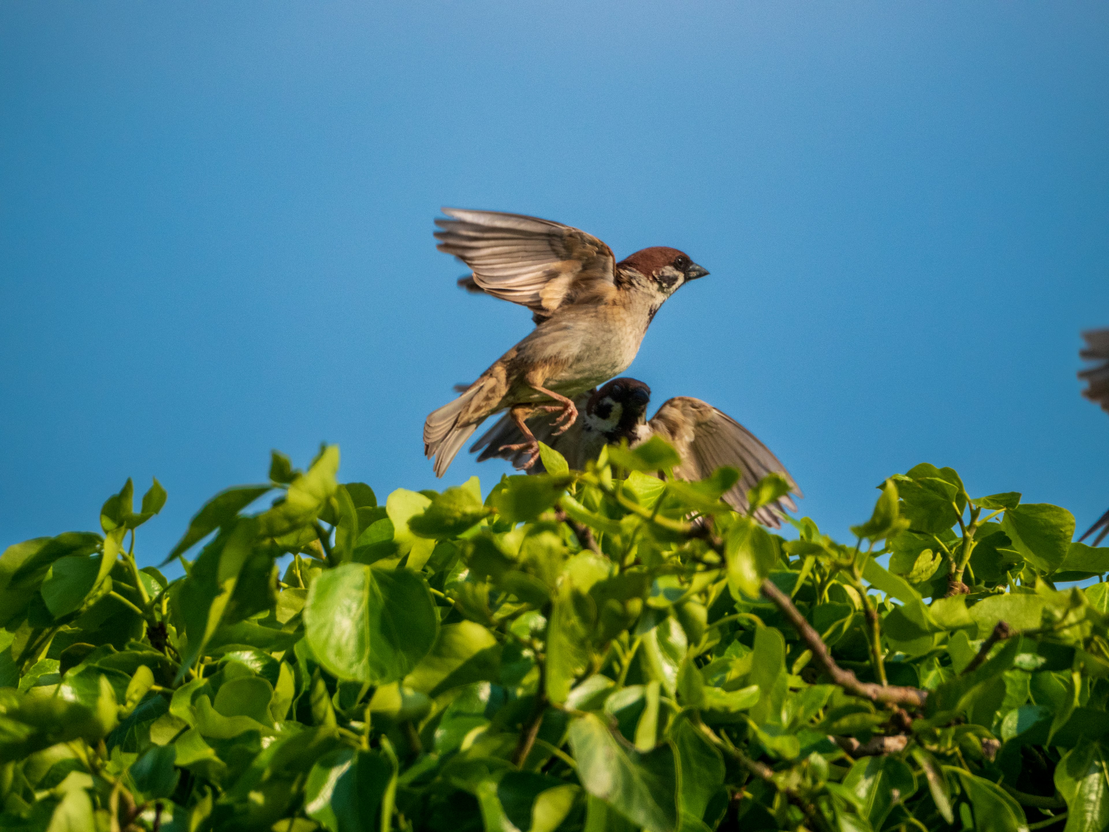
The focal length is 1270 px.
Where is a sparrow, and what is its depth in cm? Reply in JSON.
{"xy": [633, 425], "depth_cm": 51.7}
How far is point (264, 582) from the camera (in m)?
0.201
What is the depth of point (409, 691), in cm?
19.5
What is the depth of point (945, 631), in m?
0.209
